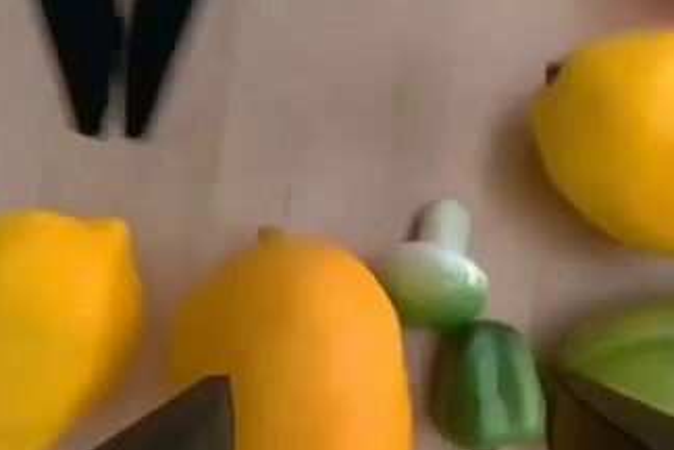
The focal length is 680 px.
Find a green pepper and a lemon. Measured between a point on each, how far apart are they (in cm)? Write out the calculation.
Green pepper: pixel (487, 392), depth ≈ 16.7 cm
Lemon: pixel (672, 142), depth ≈ 15.1 cm
Offset in the image plane ≈ 7.0 cm
Depth offset = 16.7 - 15.1 = 1.6 cm
Distance = √(offset in the image plane² + depth offset²) = √(7.0² + 1.6²) = 7.2 cm
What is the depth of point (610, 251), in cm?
19.3
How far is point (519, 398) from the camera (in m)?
0.16
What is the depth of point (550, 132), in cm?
17.2
